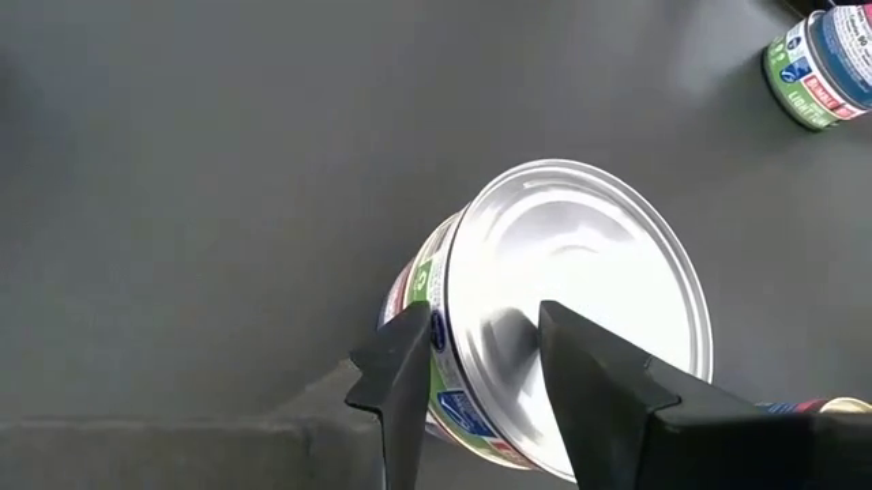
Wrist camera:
[INFO] the plain-lidded silver can at (559, 237) L/R: right
